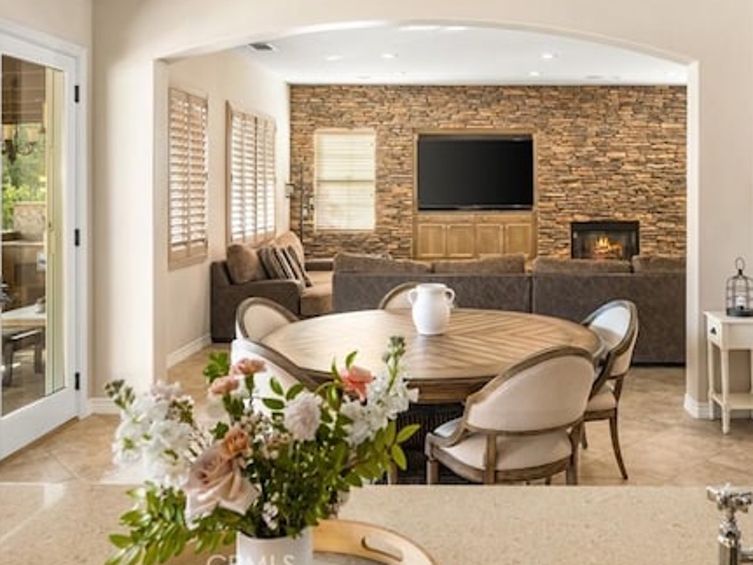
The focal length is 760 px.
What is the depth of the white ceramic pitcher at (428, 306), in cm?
353.9
